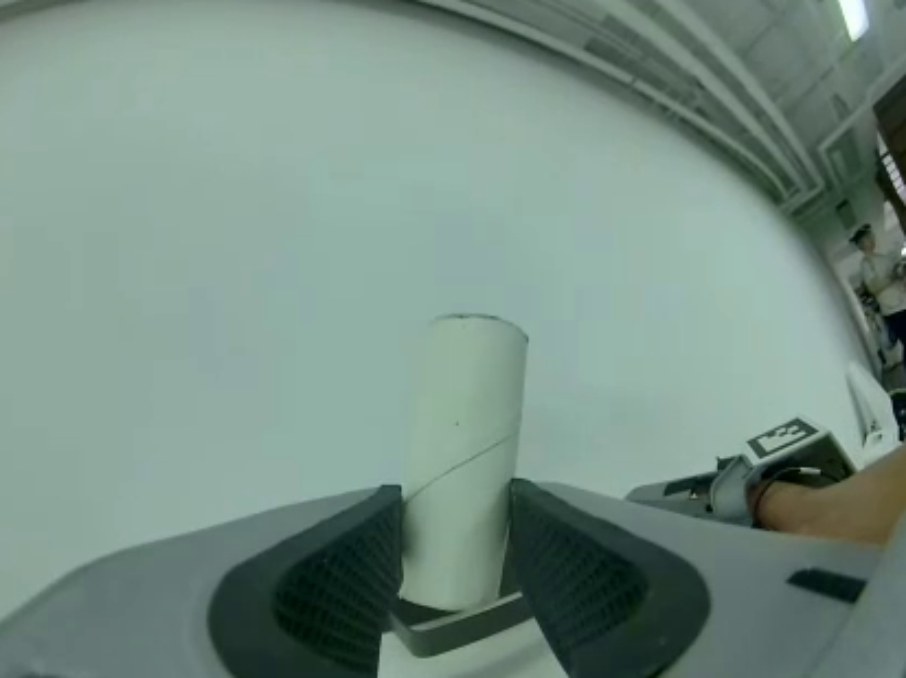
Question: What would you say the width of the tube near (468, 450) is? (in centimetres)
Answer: About 3.9 cm.

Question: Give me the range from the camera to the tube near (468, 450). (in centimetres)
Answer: About 11.2 cm.

